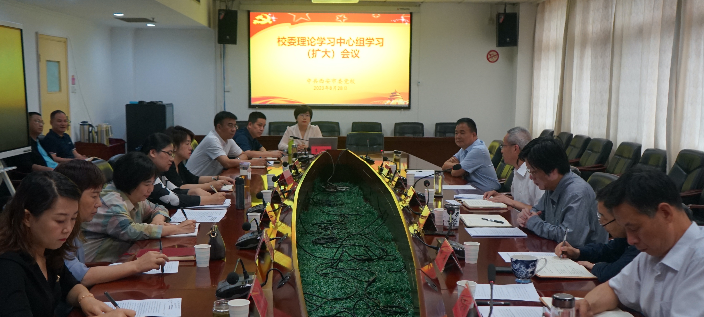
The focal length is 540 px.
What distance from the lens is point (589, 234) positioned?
2.42m

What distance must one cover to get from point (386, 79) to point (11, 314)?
300 inches

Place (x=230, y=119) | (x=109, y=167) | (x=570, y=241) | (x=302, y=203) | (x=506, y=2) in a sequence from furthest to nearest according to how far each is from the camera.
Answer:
(x=506, y=2) > (x=230, y=119) > (x=302, y=203) > (x=109, y=167) > (x=570, y=241)

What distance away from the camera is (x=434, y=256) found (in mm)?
2123

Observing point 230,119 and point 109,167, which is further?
point 230,119

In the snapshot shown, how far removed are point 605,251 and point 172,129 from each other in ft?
9.45

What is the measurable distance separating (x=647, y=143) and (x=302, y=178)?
364 centimetres

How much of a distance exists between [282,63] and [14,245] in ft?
23.9

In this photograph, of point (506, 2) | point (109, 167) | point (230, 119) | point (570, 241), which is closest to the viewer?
point (570, 241)

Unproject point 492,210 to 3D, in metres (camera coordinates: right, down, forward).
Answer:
(0.79, 0.29, 3.01)

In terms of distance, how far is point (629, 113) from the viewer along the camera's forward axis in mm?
5727

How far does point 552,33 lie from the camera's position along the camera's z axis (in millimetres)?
7703

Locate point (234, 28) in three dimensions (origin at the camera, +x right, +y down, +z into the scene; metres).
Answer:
(-1.78, -1.98, 8.11)

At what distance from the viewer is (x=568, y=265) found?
1.96 meters

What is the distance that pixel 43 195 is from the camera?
4.86ft

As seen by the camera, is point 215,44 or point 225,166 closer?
point 225,166

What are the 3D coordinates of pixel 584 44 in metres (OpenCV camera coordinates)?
(2.91, -1.43, 6.70)

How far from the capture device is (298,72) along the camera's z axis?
855cm

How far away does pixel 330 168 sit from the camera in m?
5.65

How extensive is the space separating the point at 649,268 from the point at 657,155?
12.0ft

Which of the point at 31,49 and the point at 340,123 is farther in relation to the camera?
the point at 340,123

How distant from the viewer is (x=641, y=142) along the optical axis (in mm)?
5500

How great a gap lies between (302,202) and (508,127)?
18.4 ft
